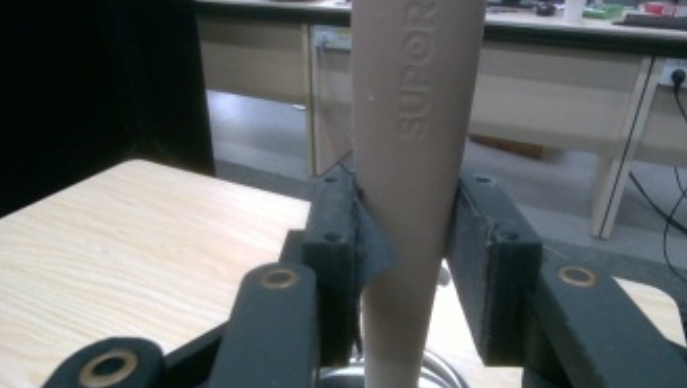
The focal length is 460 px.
What's the distance to the table at pixel (76, 269) from the camera position? Reply in plain English.
=> Somewhere near 0.52 m.
Figure out the depth difference between pixel (204, 40) and the closer pixel (551, 372)
Reply in plain English.
=> 1.89 m.
What's the distance to the beige handle at pixel (419, 101) from the camera position? Reply in plain English.
=> I'd estimate 0.08 m.
